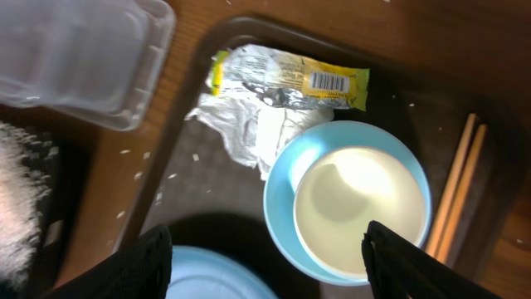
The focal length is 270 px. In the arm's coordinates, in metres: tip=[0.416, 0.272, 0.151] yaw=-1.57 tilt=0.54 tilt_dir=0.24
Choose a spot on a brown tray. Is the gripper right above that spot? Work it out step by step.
Brown tray: pixel (209, 203)
Where the gripper would land: (285, 206)
Gap right in the image: about -0.076 m
Gap up in the image: about -0.004 m
Image right, in the arm's axes = (cos(yaw), sin(yaw)) = (cos(-1.57), sin(-1.57)) = (0.001, -1.000)
Image up, in the arm's axes = (-sin(yaw), cos(yaw)) = (1.000, 0.001)
Move = gap right * image right + gap up * image up = -0.076 * (0.001, -1.000) + (-0.004) * (1.000, 0.001) = (-0.004, 0.076) m
Goal = tip + move = (0.416, 0.272) + (-0.004, 0.076) = (0.412, 0.348) m
Length of the move = sqrt((-0.004)^2 + 0.076^2) = 0.076 m
Lined up (within 0.02 m)? 0.076 >= 0.02, so no
